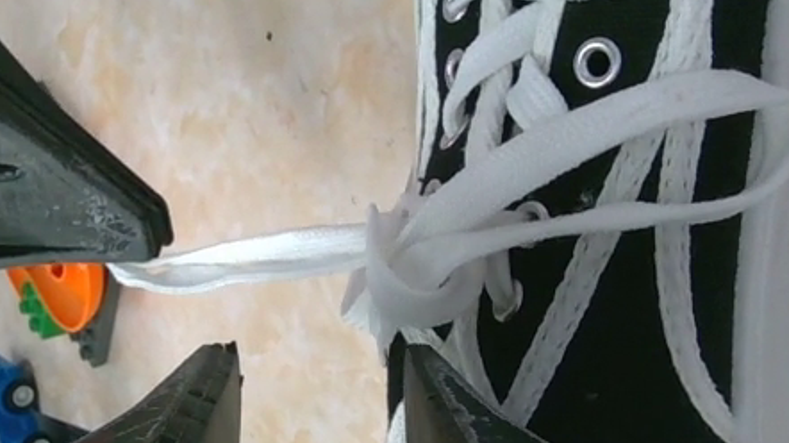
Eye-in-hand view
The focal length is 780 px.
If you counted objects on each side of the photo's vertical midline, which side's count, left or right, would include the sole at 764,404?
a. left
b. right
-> b. right
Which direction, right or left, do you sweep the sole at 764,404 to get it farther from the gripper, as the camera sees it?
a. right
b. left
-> a. right
